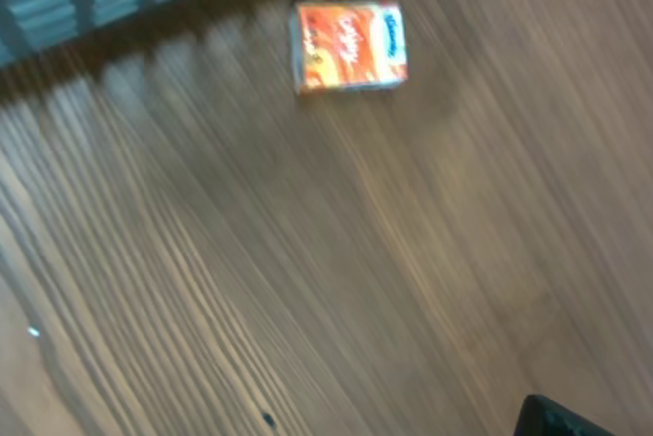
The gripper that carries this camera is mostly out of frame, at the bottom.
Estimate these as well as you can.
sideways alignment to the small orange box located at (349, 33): 2.6 inches to the right
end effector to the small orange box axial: 11.7 inches
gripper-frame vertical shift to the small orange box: 1.6 inches up
